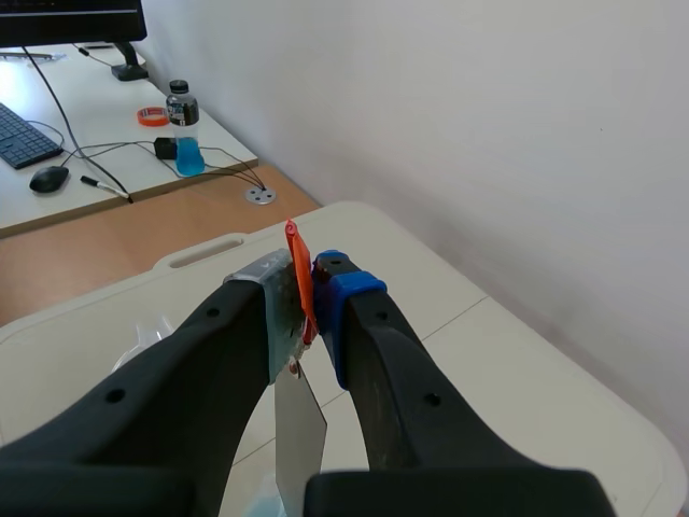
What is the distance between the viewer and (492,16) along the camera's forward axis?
555 mm

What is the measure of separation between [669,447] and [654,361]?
0.523 feet

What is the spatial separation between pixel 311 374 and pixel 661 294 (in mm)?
445

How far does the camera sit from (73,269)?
0.803 meters

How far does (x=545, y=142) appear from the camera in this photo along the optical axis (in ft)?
1.853

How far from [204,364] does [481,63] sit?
0.628m

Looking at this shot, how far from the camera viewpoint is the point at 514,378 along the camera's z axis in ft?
1.551

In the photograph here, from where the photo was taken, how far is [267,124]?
109.4cm

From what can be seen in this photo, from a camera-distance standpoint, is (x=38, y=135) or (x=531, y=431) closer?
(x=531, y=431)

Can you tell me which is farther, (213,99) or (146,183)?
(213,99)

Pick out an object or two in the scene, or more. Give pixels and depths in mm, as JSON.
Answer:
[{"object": "orange handle", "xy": [298, 264], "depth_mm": 118}]

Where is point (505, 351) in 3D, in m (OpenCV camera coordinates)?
(0.184, 0.113, 0.498)

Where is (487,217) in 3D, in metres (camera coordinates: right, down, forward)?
(0.222, -0.064, 0.684)

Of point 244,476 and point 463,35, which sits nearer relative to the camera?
point 244,476

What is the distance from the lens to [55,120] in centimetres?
116.9

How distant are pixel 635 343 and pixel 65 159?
1.250 metres

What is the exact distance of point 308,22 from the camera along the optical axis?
0.828 m

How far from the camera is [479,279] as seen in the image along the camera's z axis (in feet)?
2.450
